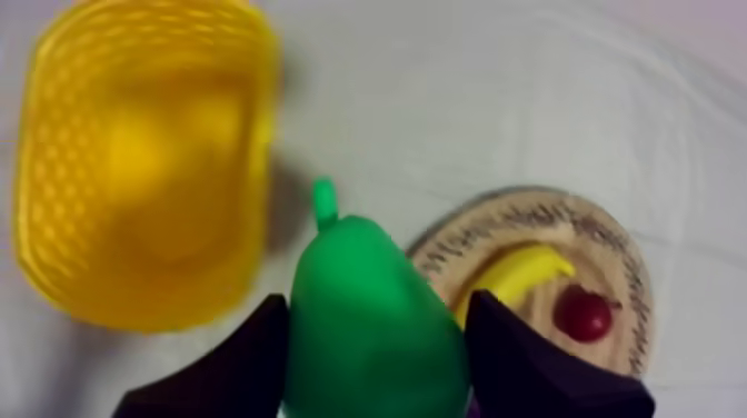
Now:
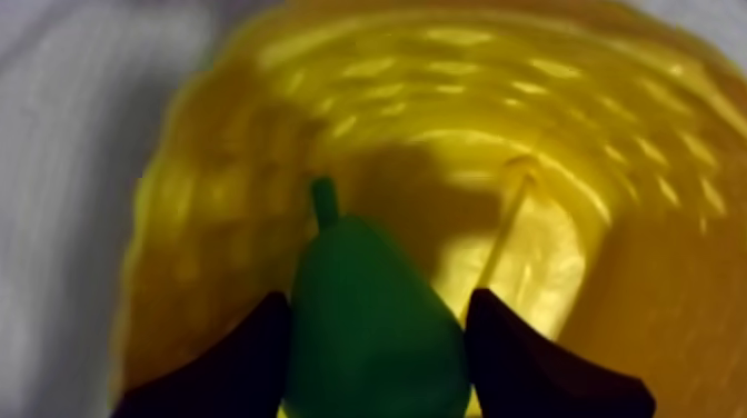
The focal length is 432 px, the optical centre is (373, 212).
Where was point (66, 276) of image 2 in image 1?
[14, 199]
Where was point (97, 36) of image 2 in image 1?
[20, 79]
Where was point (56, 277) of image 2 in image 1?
[9, 203]
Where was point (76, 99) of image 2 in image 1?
[13, 110]
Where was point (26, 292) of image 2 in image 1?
out of view
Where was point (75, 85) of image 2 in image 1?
[12, 104]
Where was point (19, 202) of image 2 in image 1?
out of view
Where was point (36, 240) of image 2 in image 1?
out of view
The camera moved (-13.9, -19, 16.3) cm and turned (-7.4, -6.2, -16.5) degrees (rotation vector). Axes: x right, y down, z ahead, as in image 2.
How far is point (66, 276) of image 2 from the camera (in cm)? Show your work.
Same point in image 1: (14, 199)
Lens distortion: too large to triangulate
Estimated depth ≈ 18.9 cm
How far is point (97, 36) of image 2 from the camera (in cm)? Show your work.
Same point in image 1: (20, 79)
Lens distortion: too large to triangulate
Estimated depth ≈ 17.1 cm
